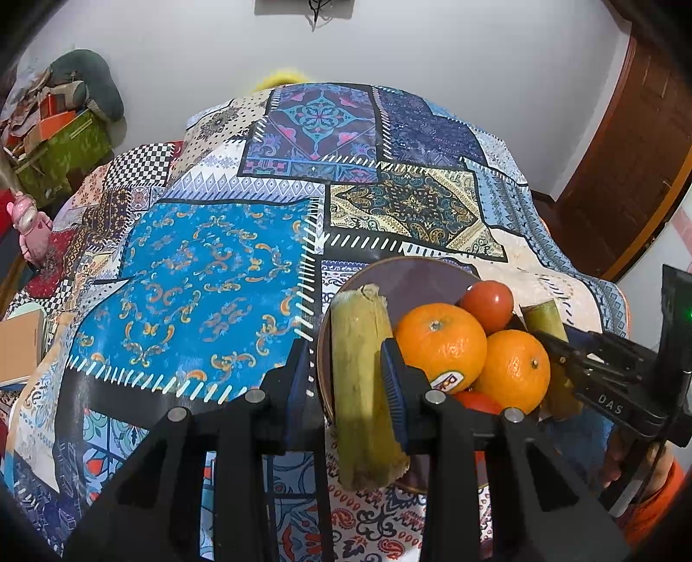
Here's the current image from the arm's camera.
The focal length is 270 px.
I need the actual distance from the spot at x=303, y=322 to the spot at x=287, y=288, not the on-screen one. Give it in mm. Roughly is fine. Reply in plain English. Going straight from the spot at x=303, y=322 to the spot at x=287, y=288 covers 31 mm.
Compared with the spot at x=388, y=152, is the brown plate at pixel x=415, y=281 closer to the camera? yes
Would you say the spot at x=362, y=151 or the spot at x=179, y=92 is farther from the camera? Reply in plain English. Looking at the spot at x=362, y=151 and the spot at x=179, y=92, the one further back is the spot at x=179, y=92.
